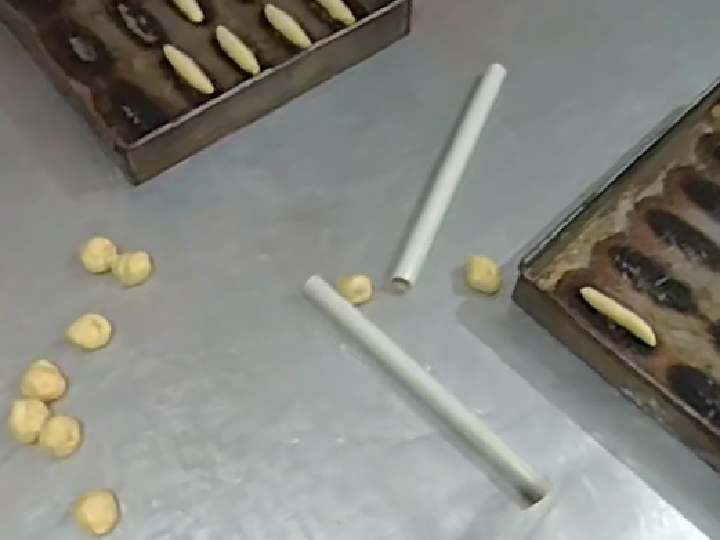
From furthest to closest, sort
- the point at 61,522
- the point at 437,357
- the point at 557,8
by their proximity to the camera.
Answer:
the point at 557,8
the point at 437,357
the point at 61,522

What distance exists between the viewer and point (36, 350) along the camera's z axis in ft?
2.262

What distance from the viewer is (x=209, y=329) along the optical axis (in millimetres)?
698

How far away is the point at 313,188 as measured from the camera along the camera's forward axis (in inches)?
30.33

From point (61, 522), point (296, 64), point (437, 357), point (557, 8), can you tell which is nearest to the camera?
point (61, 522)

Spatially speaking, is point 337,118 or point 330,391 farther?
point 337,118

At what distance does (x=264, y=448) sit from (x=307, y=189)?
10.00 inches

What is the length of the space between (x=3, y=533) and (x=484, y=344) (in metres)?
0.400

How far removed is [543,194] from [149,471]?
0.421m

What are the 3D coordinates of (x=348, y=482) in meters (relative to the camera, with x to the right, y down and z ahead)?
(-0.008, 0.168, 0.627)

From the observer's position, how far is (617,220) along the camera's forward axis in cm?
74.5

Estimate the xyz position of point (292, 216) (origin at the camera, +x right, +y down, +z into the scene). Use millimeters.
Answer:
(-63, -51, 750)

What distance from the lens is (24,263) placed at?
0.731 meters

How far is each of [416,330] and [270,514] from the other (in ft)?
0.633

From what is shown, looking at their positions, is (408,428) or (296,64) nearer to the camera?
(408,428)

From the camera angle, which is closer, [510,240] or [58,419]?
[58,419]

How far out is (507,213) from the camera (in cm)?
73.6

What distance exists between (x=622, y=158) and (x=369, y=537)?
424 millimetres

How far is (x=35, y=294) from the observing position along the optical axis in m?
0.713

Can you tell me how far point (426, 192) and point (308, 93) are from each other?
0.181m

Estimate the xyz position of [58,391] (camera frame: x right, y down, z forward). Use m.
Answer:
(-0.242, 0.098, 0.658)

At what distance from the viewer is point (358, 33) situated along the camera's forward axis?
0.822 meters

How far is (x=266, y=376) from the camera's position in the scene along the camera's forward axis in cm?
67.7
